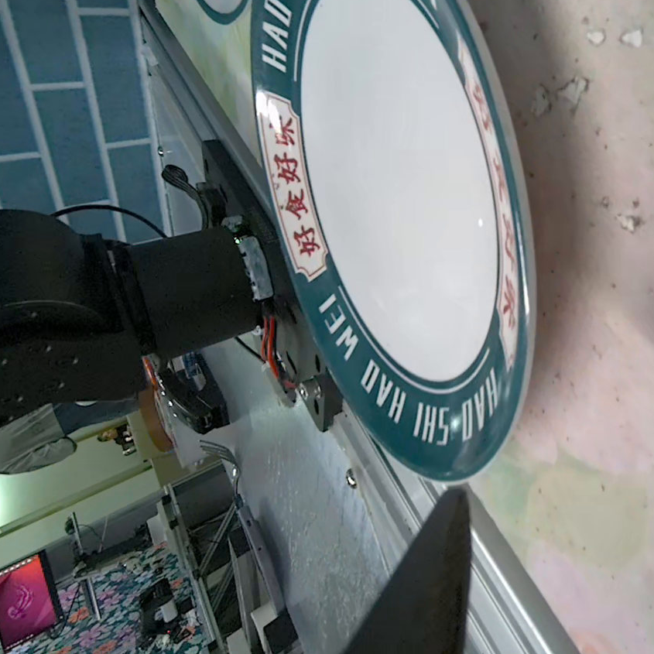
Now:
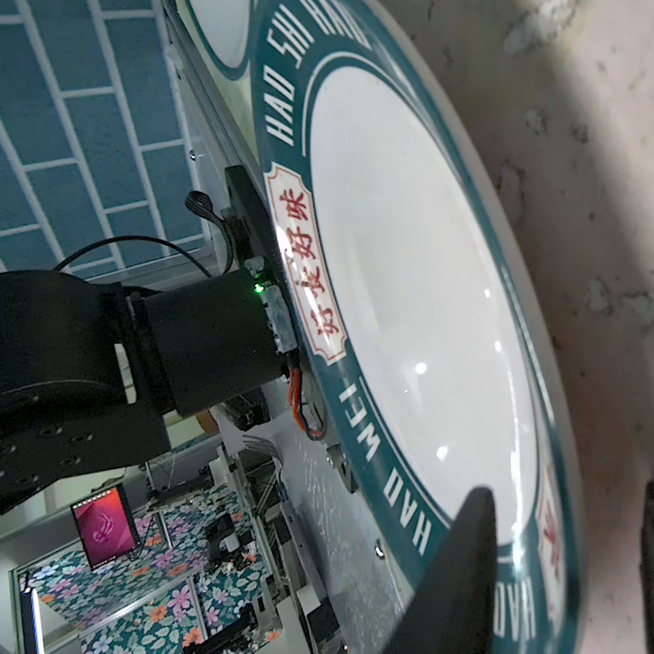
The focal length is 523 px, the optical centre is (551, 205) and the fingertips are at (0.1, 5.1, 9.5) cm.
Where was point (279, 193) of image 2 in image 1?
[269, 122]
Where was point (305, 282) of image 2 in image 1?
[289, 205]
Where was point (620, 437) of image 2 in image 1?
[562, 213]
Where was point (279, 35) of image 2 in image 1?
out of view
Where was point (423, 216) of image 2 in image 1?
[405, 94]
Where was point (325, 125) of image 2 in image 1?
[318, 43]
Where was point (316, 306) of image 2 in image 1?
[299, 228]
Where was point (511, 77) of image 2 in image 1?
out of view
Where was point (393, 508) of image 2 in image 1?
[370, 393]
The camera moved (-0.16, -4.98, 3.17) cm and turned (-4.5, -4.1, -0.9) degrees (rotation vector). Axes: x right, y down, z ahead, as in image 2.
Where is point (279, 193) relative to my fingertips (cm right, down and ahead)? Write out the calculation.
In image 1: (269, 122)
Lens distortion: small
Corrected for the turn = (269, 122) rotated by (4.5, 4.1, 0.9) degrees = (313, 79)
Shift in y = 79 − 193 = -114 px
Pixels from centre = 79 − 205 = -126 px
Depth = (focal length × move down − pixels from centre × move ahead) ÷ shift = (523 × (-4.98) − (-126) × 3.17) ÷ (-114) = (-2604.54 − (-399.42)) ÷ (-114) = -2205.12 ÷ (-114) = 19.3 cm
Right of the camera = (x − centre x) × depth ÷ focal length = (279 − 551) × 19.3 ÷ 523 = -10.0 cm
Down from the camera = (y − centre y) × depth ÷ focal length = (193 − 205) × 19.3 ÷ 523 = -0.4 cm
From the fingertips = (right, down, depth) − fingertips = (-10.0, -0.4, 19.3) − (0.1, 5.1, 9.5) = (-10.1, -5.5, 9.8) cm
Is that point where the fingertips would close? no
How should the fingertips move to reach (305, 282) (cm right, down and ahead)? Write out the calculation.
In image 1: (289, 205)
Lens distortion: small
Corrected for the turn = (289, 205) rotated by (4.5, 4.1, 0.9) degrees = (334, 161)
Shift in y = 161 − 282 = -121 px
Pixels from centre = 161 − 205 = -44 px
Depth = (focal length × move down − pixels from centre × move ahead) ÷ shift = (523 × (-4.98) − (-44) × 3.17) ÷ (-121) = (-2604.54 − (-139.48)) ÷ (-121) = -2465.06 ÷ (-121) = 20.4 cm
Right of the camera ≈ -9.6 cm
Down from the camera ≈ 2.8 cm
From the fingertips = (right, down, depth) − fingertips = (-9.6, 2.8, 20.4) − (0.1, 5.1, 9.5) = (-9.7, -2.3, 10.9) cm
Is that point where the fingertips would close? no
